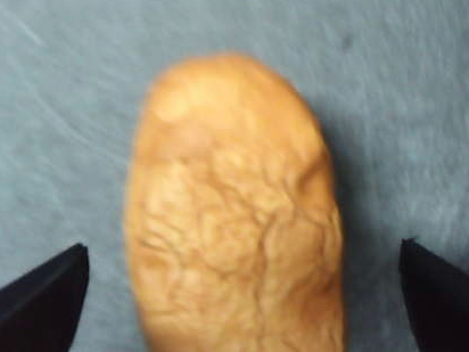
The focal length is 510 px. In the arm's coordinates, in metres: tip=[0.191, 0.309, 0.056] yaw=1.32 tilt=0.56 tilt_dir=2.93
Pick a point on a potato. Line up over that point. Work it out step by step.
Potato: at (235, 240)
Spot straight below the gripper: (247, 259)
Error right in the image ≈ -0.002 m
Error up in the image ≈ 0.005 m
Image right, in the arm's axes = (cos(yaw), sin(yaw)) = (cos(1.32), sin(1.32)) = (0.248, 0.969)
Image up, in the arm's axes = (-sin(yaw), cos(yaw)) = (-0.969, 0.248)
Move = error right × image right + error up × image up = -0.002 × (0.248, 0.969) + 0.005 × (-0.969, 0.248) = (-0.005, -0.001) m
Target = tip + move = (0.191, 0.309) + (-0.005, -0.001) = (0.186, 0.308) m
Distance to move = √((-0.005)² + (-0.001)²) = 0.005 m
Lined up to begin with (within 0.02 m)? 0.005 < 0.02, so yes
